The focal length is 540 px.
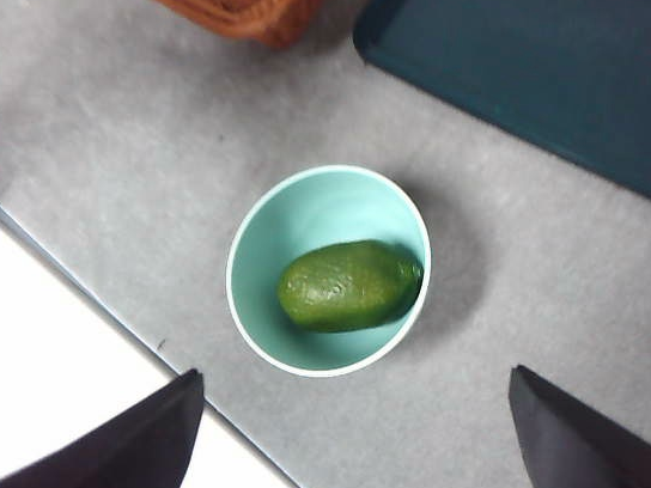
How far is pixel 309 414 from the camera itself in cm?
33.3

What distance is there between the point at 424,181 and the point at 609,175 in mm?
109

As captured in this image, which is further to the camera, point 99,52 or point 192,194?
point 99,52

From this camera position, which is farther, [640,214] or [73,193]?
[73,193]

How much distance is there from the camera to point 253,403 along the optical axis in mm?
348

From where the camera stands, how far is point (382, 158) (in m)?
0.365

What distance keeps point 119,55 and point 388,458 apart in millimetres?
398

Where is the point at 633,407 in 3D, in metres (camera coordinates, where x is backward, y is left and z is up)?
(-0.271, -0.160, -0.085)

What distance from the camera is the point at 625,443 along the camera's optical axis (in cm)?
8.3

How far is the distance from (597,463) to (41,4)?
617 millimetres

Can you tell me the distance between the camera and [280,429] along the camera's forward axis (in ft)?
1.106

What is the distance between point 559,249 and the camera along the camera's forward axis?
30.7 centimetres

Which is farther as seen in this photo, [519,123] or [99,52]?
[99,52]

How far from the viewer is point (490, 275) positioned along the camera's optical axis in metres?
0.317

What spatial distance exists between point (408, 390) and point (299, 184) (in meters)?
0.139

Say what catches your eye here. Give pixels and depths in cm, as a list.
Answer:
- bowl [303,209]: 34.0 cm

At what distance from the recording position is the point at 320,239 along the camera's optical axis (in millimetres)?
354

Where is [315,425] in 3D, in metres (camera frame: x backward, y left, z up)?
(-0.330, 0.006, -0.111)
